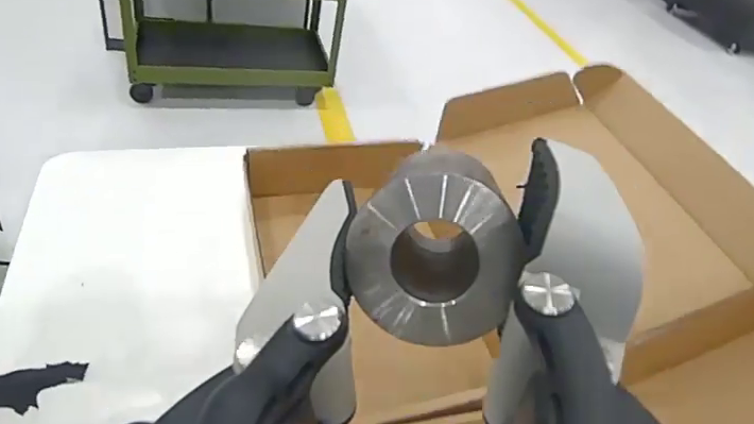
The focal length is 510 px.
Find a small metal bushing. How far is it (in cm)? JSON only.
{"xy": [433, 292], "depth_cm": 11.1}
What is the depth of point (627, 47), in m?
2.79
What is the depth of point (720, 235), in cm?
47.7
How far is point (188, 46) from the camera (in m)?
1.62
